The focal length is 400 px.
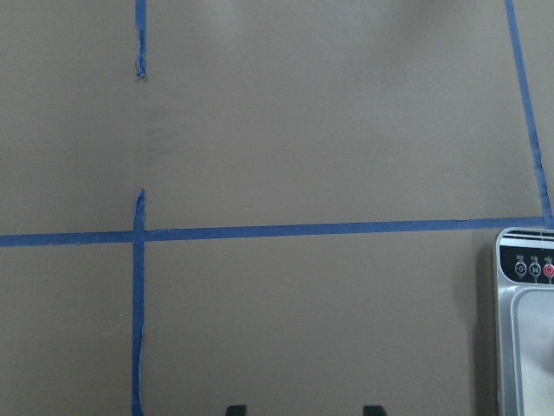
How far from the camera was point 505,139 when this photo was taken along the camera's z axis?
1.372 feet

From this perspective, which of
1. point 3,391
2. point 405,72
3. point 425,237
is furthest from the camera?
point 405,72

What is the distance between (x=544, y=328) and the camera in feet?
1.151

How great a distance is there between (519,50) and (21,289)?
0.547 m

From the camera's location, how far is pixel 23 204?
347 millimetres

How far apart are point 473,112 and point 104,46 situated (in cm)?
37.5

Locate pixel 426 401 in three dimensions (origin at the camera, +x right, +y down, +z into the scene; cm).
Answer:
(13.4, 17.2, 36.1)

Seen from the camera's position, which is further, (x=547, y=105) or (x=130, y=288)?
(x=547, y=105)

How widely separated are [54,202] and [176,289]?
0.429 ft

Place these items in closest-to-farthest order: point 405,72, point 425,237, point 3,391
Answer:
1. point 3,391
2. point 425,237
3. point 405,72

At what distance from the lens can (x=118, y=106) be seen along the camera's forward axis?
1.221ft

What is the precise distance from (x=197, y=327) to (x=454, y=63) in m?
0.371

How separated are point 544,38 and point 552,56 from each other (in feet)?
0.075

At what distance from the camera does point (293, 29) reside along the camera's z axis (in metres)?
0.409

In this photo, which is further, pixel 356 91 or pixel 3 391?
pixel 356 91

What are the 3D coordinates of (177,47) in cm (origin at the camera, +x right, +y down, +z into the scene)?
(-9.6, -15.8, 39.0)

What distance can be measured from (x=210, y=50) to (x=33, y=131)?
0.586ft

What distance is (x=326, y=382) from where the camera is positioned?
353mm

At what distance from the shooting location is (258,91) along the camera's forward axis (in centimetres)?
39.3

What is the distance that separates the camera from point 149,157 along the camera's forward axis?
1.207 feet

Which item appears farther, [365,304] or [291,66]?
[291,66]

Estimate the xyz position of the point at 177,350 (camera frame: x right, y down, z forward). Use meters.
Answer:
(-0.085, 0.119, 0.342)

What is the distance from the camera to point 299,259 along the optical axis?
36.9 centimetres
